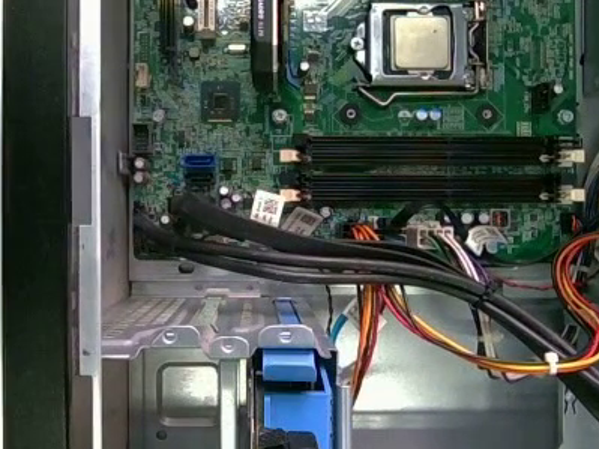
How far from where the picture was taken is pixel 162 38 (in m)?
0.316

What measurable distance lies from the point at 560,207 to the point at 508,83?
0.075 m

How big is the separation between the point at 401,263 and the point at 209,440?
0.160 m

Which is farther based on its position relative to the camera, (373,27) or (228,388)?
(373,27)

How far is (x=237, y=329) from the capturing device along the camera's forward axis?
0.194 meters

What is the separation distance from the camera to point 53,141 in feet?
0.539

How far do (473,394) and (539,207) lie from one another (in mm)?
113

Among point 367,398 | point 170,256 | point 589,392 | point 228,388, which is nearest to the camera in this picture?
point 228,388

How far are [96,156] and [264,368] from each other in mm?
81

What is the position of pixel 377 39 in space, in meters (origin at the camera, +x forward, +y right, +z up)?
(0.328, 0.042, 0.101)

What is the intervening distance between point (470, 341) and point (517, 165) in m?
0.104

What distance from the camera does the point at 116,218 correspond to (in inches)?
11.57

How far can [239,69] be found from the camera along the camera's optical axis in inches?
12.84

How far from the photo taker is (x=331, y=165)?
0.325m

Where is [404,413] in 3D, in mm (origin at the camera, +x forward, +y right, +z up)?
(350, 60, -110)

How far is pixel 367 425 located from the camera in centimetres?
34.8

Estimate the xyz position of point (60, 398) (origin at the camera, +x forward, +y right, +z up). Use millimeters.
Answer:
(165, -68, -50)

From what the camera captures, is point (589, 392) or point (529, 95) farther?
point (529, 95)

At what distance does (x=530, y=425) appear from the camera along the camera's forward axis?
0.356 meters

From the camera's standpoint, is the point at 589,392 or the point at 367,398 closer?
the point at 589,392

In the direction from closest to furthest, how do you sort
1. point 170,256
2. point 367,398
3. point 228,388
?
point 228,388 < point 170,256 < point 367,398

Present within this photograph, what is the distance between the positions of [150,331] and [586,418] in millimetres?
223

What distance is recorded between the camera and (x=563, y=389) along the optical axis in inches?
11.54
